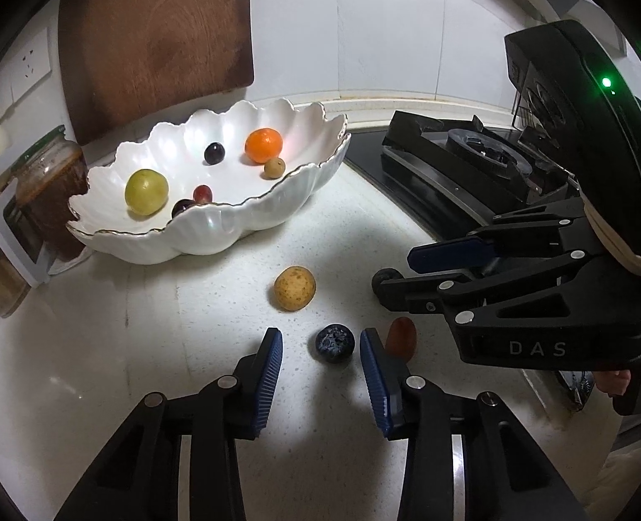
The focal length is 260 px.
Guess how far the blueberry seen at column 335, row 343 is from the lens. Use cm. 13.0 centimeters
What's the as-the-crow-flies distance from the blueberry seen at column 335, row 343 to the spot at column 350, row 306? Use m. 0.036 meters
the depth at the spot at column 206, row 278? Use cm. 17.7 centimeters
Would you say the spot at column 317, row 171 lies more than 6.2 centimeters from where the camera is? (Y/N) Y
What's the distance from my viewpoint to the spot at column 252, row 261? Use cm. 18.8 centimeters
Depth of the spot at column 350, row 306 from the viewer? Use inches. 6.3 inches
